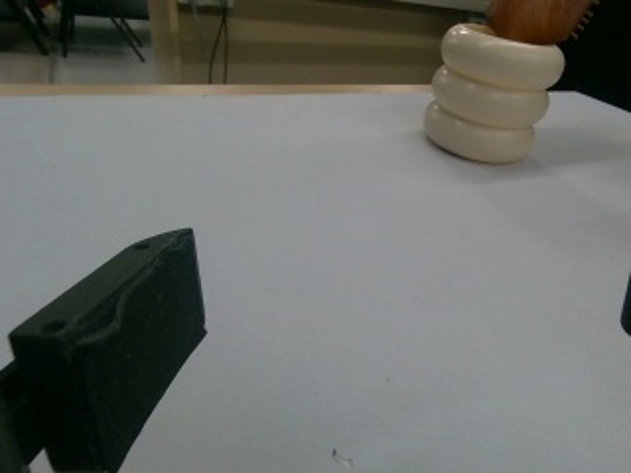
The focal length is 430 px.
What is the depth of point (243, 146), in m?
0.332
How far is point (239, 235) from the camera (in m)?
0.236
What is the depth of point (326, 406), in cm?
15.8
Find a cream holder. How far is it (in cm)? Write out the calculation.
Location: (497, 73)
Endpoints: (474, 158), (506, 40)
Apparent size = √((506 - 474)² + (158 - 40)²) = 122 px
Physical size ≈ 9.5 cm
Distance from the camera = focal length · physical size / apparent size = 430 · 9.5 / 122 = 33.5 cm
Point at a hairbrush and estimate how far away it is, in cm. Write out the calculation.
Location: (537, 22)
Endpoints: (488, 22), (586, 22)
Apparent size = 586 - 488 = 98 px
Physical size ≈ 8.0 cm
Distance from the camera = focal length · physical size / apparent size = 430 · 8.0 / 98 = 35.1 cm
